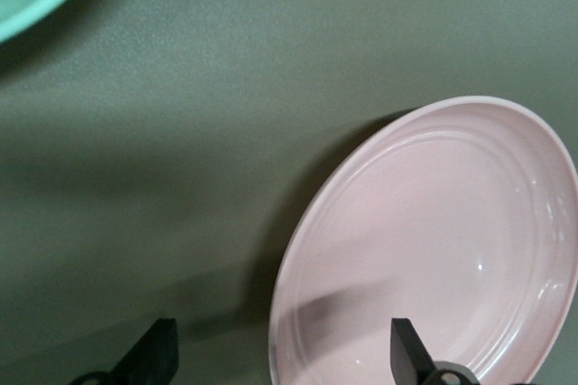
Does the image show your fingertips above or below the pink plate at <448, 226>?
Below.
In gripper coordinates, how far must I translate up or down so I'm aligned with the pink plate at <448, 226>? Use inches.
Up: 1.5 inches.
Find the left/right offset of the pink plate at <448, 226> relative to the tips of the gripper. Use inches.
Right: 3.4 inches.
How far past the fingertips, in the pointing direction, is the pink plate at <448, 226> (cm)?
About 4.1 centimetres.
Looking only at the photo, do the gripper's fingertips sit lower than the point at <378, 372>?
No.
